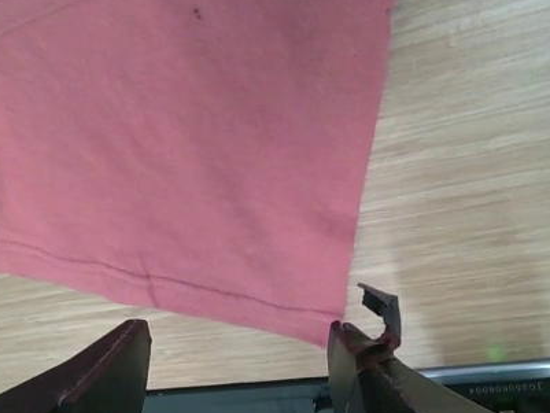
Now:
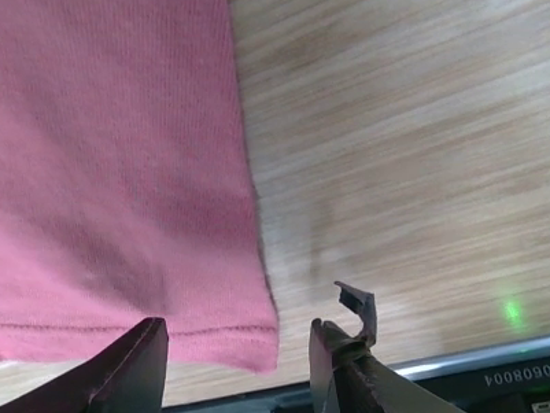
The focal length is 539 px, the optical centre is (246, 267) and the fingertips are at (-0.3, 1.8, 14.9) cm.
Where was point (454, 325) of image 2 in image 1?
[453, 340]
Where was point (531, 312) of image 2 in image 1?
[502, 338]
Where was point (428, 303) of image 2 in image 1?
[439, 317]
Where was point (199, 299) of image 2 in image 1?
[303, 284]
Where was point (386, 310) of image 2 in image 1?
[409, 318]
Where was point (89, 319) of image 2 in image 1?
[230, 285]
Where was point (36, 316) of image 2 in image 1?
[198, 277]
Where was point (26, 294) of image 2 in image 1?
[202, 259]
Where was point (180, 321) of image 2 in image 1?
[285, 298]
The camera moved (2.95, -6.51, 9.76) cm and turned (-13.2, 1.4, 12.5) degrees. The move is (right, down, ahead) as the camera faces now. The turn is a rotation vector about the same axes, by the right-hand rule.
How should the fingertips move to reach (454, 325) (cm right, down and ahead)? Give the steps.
Same point in image 1: (453, 340)
Lens distortion: small
With the camera's turn undone = (453, 340) rotated by (13.2, -1.4, -12.5) degrees = (436, 171)
Disparity in y = 171 - 325 = -154 px
Pixels from centre = 171 - 267 = -96 px
Depth = (focal length * move down - pixels from centre * move ahead) / disparity = (539 * (-6.51) - (-96) * 9.76) / (-154) = (-3508.89 - (-936.96)) / (-154) = -2571.93 / (-154) = 16.7 cm
Right of the camera = (x - centre x) * depth / focal length = (454 - 246) * 16.7 / 539 = 6.4 cm
Down from the camera = (y - centre y) * depth / focal length = (325 - 267) * 16.7 / 539 = 1.8 cm
Offset = (right, down, depth) - fingertips = (6.4, 1.8, 16.7) - (-0.3, 1.8, 14.9) = (6.7, 0.0, 1.8) cm
Between the fingers? no
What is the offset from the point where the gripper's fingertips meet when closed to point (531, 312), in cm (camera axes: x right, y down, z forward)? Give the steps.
Same point in image 1: (502, 338)
Lens distortion: small
With the camera's turn undone = (502, 338) rotated by (13.2, -1.4, -12.5) degrees = (484, 159)
Disparity in y = 159 - 312 = -153 px
Pixels from centre = 159 - 267 = -108 px
Depth = (focal length * move down - pixels from centre * move ahead) / disparity = (539 * (-6.51) - (-108) * 9.76) / (-153) = (-3508.89 - (-1054.08)) / (-153) = -2454.81 / (-153) = 16.0 cm
Right of the camera = (x - centre x) * depth / focal length = (531 - 246) * 16.0 / 539 = 8.5 cm
Down from the camera = (y - centre y) * depth / focal length = (312 - 267) * 16.0 / 539 = 1.3 cm
Offset = (right, down, depth) - fingertips = (8.5, 1.3, 16.0) - (-0.3, 1.8, 14.9) = (8.8, -0.5, 1.1) cm
Between the fingers? no
